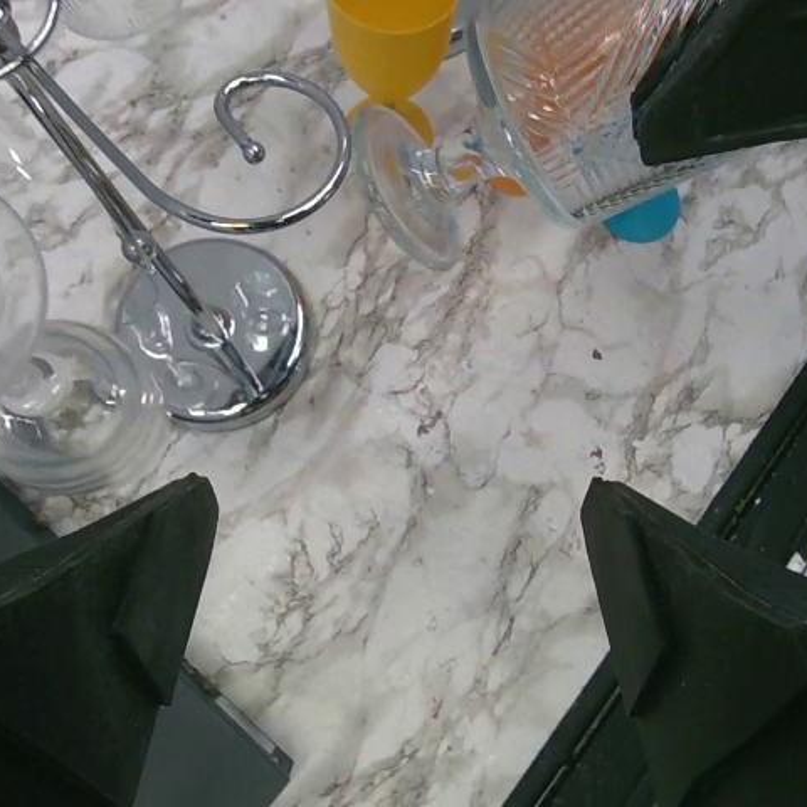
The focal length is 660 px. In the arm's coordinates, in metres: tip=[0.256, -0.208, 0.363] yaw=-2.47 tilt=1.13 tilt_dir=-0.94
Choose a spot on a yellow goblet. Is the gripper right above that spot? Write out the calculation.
Yellow goblet: pixel (390, 42)
Spot straight below the gripper: (381, 556)
Gap right in the image: about -0.001 m
Gap up in the image: about 0.288 m
Image right, in the arm's axes = (cos(yaw), sin(yaw)) = (cos(-2.47), sin(-2.47)) = (-0.783, -0.622)
Image up, in the arm's axes = (-sin(yaw), cos(yaw)) = (0.622, -0.783)
Move = gap right * image right + gap up * image up = -0.001 * (-0.783, -0.622) + 0.288 * (0.622, -0.783) = (0.180, -0.225) m
New position = tip + move = (0.256, -0.208) + (0.180, -0.225) = (0.436, -0.433) m
Distance to move = sqrt(0.180^2 + (-0.225)^2) = 0.288 m
Lined up (within 0.02 m)? 0.288 >= 0.02, so no
